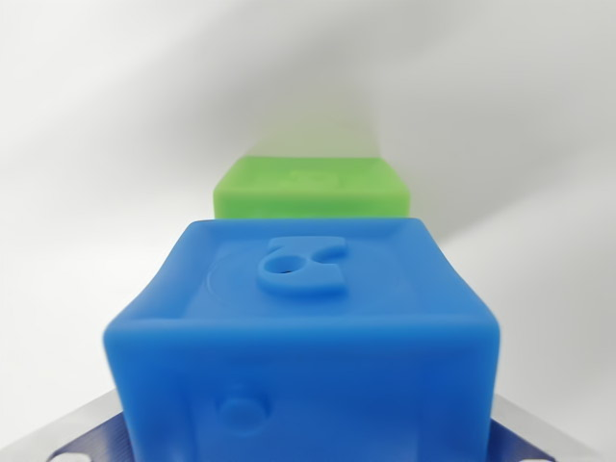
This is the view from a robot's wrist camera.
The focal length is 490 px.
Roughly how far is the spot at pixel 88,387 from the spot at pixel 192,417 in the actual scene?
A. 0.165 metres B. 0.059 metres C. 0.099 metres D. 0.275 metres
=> A. 0.165 metres
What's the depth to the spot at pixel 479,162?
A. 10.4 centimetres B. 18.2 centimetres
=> B. 18.2 centimetres
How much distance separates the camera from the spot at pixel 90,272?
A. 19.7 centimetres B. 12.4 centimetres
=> A. 19.7 centimetres
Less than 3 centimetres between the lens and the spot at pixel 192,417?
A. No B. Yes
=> A. No
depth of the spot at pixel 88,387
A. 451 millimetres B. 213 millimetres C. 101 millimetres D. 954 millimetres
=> B. 213 millimetres
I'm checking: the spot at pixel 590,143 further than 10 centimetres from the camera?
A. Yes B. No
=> A. Yes
